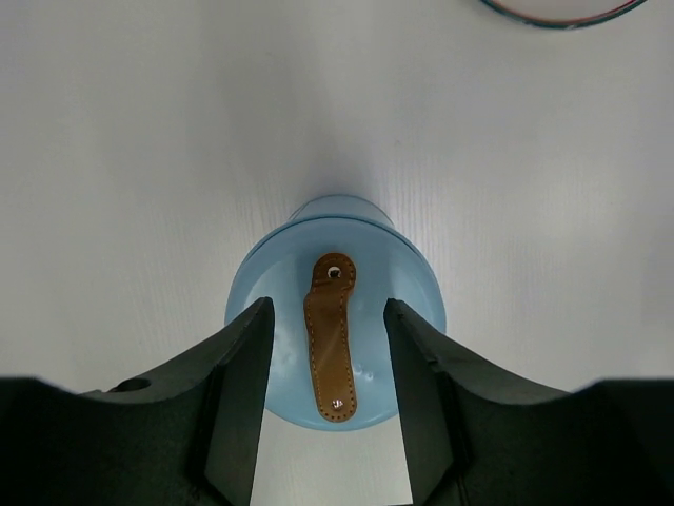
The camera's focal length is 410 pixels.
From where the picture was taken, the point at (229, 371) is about 87 millimeters away.
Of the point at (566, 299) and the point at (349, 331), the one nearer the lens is the point at (349, 331).
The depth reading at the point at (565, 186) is 333 millimeters.
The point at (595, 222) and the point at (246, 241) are 293 millimeters apart.
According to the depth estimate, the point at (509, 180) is 333 millimeters from the camera.
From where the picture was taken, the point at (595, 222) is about 340 millimeters away.
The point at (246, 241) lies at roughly 348 millimeters from the camera.
